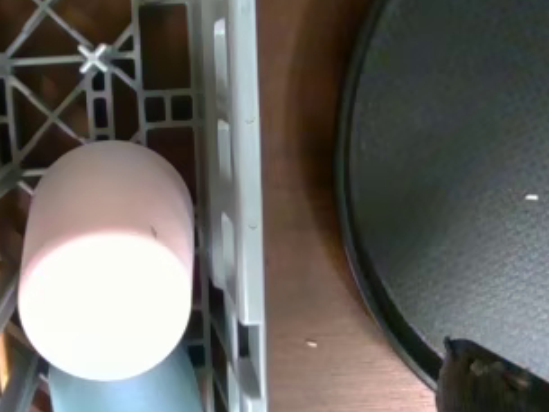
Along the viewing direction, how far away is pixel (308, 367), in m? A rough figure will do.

Around 0.36 m.

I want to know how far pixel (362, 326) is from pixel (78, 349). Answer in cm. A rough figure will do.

Around 20 cm.

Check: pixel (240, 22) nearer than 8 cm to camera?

No.

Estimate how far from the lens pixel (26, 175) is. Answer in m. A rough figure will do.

Around 0.28 m.

